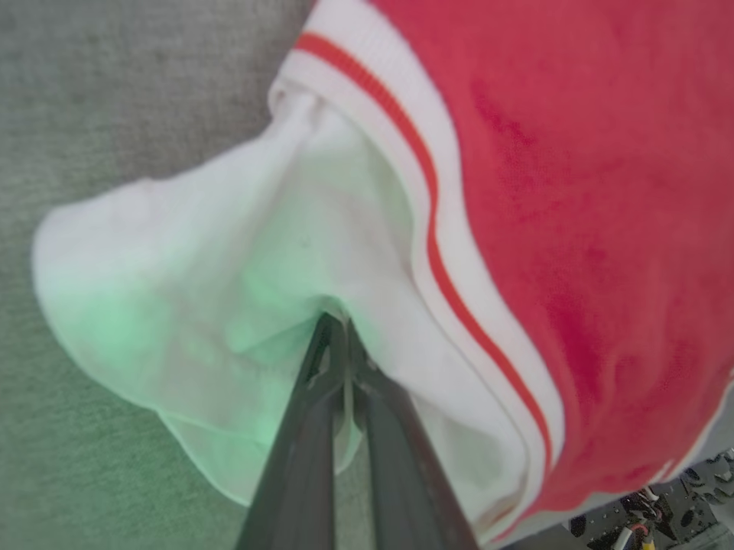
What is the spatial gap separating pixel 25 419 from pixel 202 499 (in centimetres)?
5.2

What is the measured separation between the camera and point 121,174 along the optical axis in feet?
0.270

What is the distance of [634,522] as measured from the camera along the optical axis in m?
0.351

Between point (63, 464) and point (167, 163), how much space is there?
3.39 inches

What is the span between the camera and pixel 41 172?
7.8 centimetres

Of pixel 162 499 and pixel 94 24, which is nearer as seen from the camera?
pixel 94 24

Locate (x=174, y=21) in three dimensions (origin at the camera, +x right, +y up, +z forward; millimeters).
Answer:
(-42, 56, 78)

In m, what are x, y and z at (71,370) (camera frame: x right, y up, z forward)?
(-0.074, -0.024, 0.091)

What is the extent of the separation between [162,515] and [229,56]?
0.416 ft

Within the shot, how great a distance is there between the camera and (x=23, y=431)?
0.091 m

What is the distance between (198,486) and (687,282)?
0.195 m

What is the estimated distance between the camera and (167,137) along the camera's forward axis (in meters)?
0.083

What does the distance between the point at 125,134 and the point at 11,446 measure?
8.6 cm

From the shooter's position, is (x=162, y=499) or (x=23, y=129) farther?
(x=162, y=499)

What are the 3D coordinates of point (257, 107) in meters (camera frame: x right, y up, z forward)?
(-0.026, 0.039, 0.085)

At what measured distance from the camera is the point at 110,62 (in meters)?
0.076

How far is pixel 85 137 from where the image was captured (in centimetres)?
7.9

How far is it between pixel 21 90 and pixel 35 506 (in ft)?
0.354

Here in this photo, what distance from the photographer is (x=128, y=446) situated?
99 mm

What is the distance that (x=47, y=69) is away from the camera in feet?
0.243

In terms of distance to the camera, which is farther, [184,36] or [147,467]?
[147,467]
